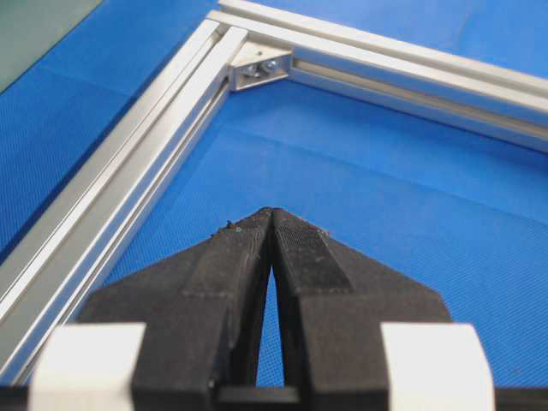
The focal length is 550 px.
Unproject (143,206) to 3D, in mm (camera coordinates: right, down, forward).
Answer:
(-59, 2, 265)

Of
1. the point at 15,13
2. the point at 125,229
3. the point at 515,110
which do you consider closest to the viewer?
the point at 125,229

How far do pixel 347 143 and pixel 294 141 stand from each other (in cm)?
3.1

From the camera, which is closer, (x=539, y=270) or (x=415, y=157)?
(x=539, y=270)

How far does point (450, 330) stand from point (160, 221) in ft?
0.708

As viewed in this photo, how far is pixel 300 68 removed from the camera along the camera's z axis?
337mm

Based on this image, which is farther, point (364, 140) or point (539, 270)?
point (364, 140)

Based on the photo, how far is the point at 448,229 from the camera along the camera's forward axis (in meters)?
0.278

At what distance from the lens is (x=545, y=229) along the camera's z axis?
28.1 centimetres

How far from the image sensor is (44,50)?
1.159 ft

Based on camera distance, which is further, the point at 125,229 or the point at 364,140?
the point at 364,140

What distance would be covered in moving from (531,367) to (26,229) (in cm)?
23.9

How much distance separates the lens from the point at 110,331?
69 millimetres

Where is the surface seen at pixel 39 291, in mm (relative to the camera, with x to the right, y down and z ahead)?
(-90, 36, 218)

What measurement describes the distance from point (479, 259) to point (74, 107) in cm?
23.9

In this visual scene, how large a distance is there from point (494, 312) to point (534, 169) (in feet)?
0.339

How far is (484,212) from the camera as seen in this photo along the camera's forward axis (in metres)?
0.286

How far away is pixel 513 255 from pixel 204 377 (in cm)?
24.5

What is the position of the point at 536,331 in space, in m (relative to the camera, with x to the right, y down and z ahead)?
(0.122, 0.058, 0.243)

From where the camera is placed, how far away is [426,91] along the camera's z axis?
318 mm

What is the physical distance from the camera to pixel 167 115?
288mm

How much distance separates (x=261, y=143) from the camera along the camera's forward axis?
0.309 metres

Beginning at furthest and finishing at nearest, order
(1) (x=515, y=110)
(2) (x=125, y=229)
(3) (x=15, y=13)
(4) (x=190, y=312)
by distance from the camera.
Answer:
1. (3) (x=15, y=13)
2. (1) (x=515, y=110)
3. (2) (x=125, y=229)
4. (4) (x=190, y=312)
